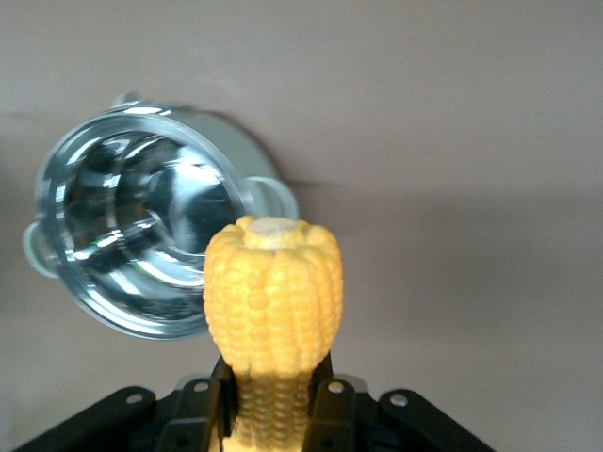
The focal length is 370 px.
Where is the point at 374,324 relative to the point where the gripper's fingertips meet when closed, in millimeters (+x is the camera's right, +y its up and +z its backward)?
(108, -73, -336)

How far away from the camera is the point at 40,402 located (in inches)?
25.03

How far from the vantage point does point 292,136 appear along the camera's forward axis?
44.9 centimetres

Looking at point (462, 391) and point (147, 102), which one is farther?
point (462, 391)

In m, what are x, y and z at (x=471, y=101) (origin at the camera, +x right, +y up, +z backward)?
(0.189, 0.143, -0.408)

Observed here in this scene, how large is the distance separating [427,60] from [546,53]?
0.403 feet

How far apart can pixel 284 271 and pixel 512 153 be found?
0.41 meters

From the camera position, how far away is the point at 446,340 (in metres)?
0.49

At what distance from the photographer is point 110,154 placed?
0.41 metres

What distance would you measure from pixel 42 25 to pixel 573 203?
2.249 ft

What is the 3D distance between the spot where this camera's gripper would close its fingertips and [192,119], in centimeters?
28.8

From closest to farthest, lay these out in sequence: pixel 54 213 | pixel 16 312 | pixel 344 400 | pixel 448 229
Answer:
pixel 344 400 → pixel 54 213 → pixel 448 229 → pixel 16 312

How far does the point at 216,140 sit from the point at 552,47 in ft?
1.20

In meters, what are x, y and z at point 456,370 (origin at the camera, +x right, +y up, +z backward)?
(0.211, -0.198, -0.501)

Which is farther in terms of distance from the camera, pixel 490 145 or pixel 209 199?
pixel 209 199

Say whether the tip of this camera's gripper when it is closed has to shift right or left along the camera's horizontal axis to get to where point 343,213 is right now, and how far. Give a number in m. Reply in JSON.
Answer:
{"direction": "right", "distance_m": 0.061}

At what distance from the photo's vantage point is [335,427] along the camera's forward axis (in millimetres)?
91

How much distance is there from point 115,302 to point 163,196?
14.4cm

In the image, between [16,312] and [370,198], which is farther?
[16,312]

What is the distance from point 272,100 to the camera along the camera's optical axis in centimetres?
44.1

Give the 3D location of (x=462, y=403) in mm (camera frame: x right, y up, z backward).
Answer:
(225, -250, -513)

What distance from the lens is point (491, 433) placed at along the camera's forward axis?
51.9 centimetres

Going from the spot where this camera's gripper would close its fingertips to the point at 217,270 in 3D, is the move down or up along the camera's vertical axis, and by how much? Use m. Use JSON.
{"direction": "up", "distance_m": 0.046}

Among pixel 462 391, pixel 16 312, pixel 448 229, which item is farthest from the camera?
pixel 16 312

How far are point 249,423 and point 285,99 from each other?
384 millimetres

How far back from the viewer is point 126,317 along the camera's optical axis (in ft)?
1.37

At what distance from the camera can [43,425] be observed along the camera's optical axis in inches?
25.60
